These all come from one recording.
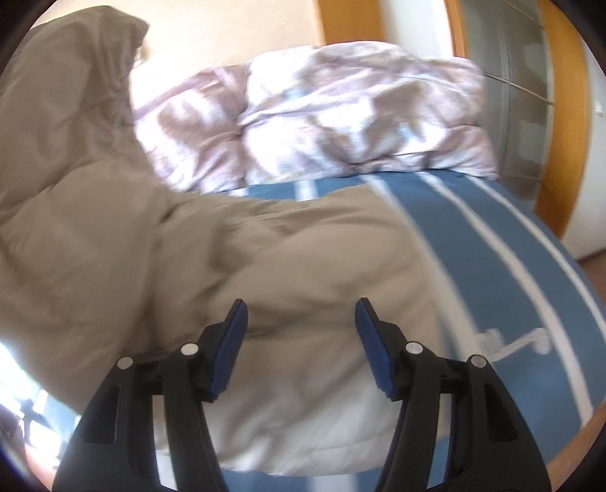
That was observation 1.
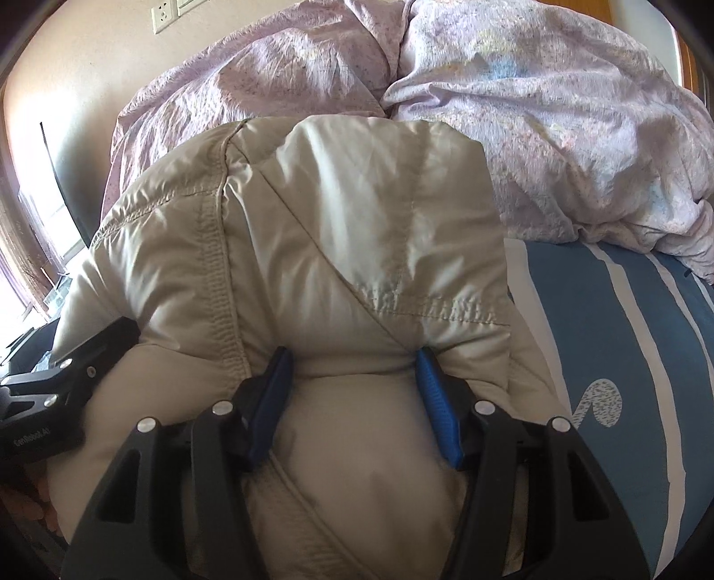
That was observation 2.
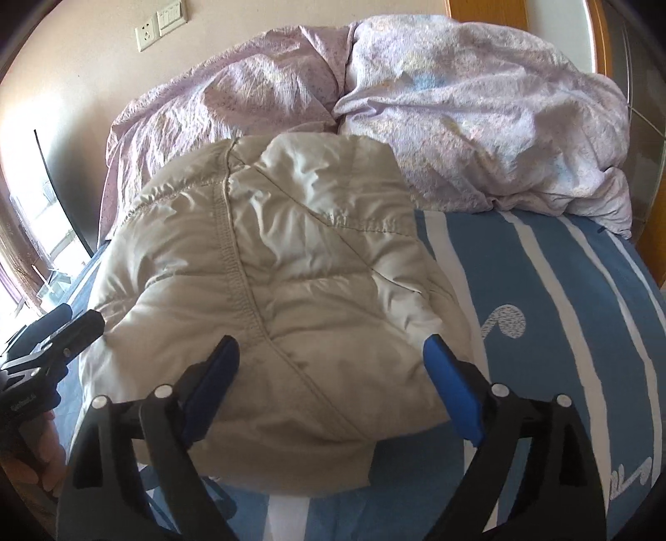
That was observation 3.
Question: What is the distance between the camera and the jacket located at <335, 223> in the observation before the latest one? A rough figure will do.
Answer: Close to 10 cm.

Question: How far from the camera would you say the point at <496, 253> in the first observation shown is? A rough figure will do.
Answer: The camera is 24 cm from the point at <496, 253> in the first observation shown.

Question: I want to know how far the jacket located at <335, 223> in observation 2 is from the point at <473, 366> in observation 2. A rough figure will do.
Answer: approx 8 cm

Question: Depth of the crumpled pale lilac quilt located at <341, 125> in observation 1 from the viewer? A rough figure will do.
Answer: Approximately 41 cm.

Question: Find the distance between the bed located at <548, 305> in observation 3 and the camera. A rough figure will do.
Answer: Maybe 20 cm.

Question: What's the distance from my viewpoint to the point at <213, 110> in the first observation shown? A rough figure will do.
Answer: Approximately 43 cm.

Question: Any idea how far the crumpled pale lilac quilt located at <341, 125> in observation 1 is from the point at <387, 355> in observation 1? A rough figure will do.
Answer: That's roughly 44 cm.

